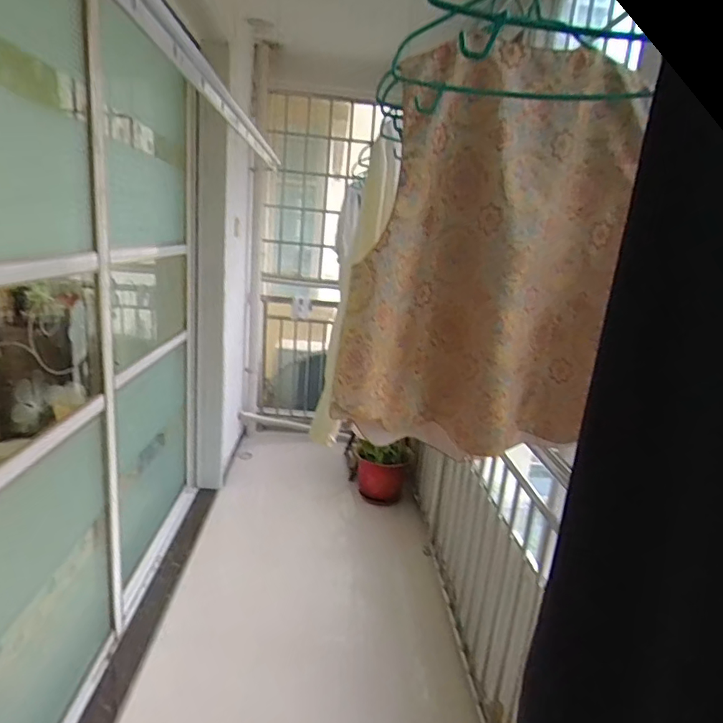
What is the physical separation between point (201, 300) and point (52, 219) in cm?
132.2

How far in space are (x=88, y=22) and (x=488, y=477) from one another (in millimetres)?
1930

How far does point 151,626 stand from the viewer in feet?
6.81

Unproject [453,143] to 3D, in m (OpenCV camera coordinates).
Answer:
(0.122, -0.288, 0.657)

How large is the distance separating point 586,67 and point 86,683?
6.966 ft

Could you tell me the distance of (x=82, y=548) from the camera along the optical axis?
164.2cm

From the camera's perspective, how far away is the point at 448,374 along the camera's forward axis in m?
0.74

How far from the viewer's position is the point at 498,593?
1704mm

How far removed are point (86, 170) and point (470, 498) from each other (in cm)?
182.6

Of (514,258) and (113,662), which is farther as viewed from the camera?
(113,662)

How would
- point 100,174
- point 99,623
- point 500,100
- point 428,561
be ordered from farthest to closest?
point 428,561, point 99,623, point 100,174, point 500,100

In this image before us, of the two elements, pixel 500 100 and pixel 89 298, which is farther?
pixel 89 298

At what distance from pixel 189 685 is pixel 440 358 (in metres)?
2.12

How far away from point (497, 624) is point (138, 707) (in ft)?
4.52

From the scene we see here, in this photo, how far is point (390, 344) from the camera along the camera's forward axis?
2.249 ft

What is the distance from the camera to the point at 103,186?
1.54 meters

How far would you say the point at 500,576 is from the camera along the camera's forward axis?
1705mm

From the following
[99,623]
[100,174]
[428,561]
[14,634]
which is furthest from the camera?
[428,561]

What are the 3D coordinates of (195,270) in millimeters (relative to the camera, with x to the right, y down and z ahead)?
(-924, -505, 2767)

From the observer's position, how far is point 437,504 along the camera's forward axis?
2529mm

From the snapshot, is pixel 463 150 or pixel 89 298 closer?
pixel 463 150

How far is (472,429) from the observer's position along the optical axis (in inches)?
29.39

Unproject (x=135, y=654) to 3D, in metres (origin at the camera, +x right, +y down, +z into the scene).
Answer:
(-0.880, 1.140, 1.937)
